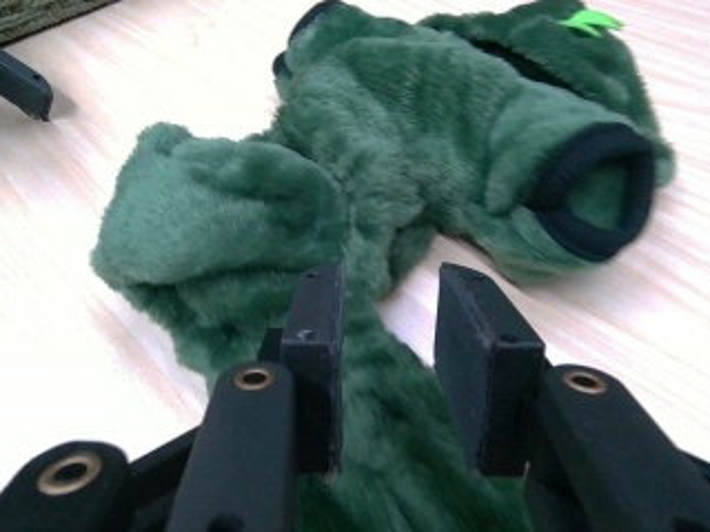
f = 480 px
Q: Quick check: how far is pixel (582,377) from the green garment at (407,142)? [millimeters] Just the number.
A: 119
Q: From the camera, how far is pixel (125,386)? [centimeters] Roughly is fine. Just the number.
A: 16
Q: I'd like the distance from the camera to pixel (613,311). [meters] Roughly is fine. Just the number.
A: 0.17
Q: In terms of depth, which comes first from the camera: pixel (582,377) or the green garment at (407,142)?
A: pixel (582,377)
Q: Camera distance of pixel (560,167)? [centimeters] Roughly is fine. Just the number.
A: 14
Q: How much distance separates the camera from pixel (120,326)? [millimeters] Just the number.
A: 175
